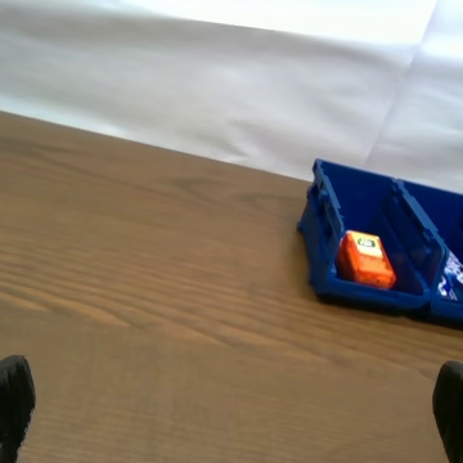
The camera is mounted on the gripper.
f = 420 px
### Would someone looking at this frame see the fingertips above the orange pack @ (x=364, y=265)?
No

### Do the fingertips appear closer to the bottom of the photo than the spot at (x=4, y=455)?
No

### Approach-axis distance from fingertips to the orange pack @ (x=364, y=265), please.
Roughly 26.7 cm

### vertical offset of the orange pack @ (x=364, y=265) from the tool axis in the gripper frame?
12.5 cm down

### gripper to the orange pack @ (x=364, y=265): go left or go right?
Right

